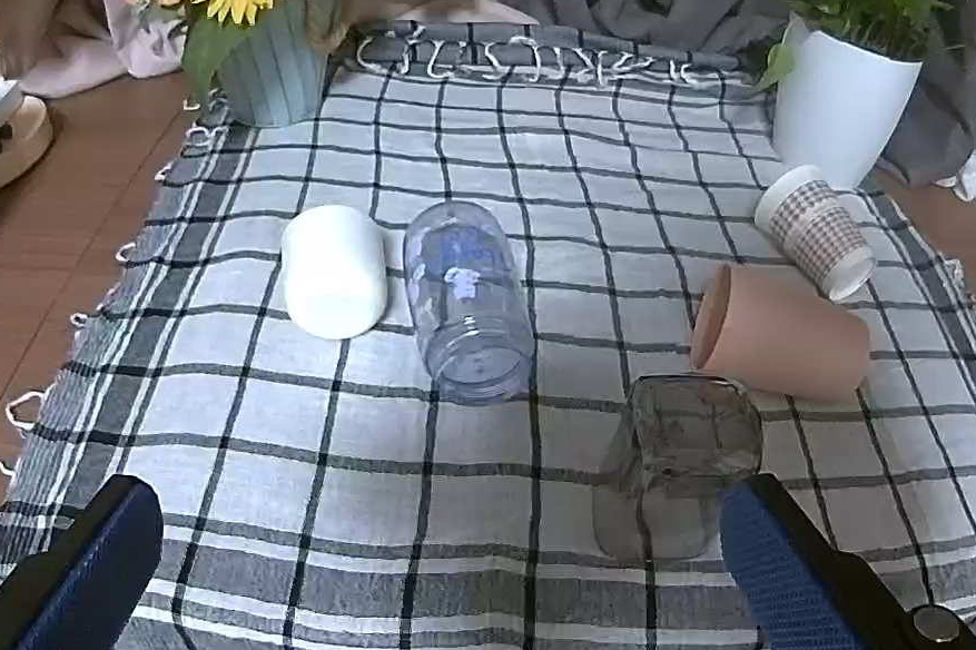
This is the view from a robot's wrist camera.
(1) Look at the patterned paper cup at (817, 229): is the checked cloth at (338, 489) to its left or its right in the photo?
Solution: left
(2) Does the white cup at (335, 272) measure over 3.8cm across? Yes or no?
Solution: yes
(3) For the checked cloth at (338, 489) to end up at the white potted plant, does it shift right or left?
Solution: right
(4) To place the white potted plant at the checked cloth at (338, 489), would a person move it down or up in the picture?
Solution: down
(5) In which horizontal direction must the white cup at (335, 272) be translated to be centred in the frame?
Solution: right
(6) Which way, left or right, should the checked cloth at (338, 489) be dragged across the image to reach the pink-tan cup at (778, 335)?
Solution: right
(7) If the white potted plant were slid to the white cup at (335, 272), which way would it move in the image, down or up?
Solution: down
